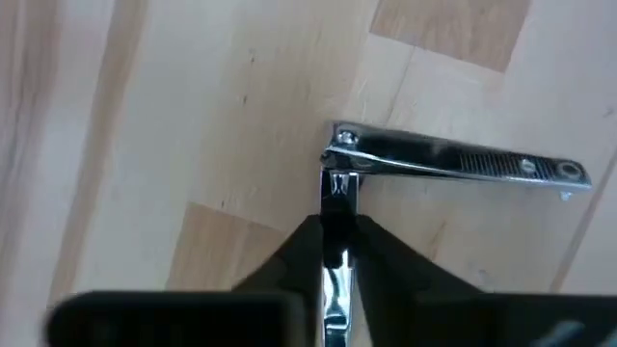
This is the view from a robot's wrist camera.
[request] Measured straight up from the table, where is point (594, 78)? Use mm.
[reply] Around 0 mm.
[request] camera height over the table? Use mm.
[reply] Around 90 mm.
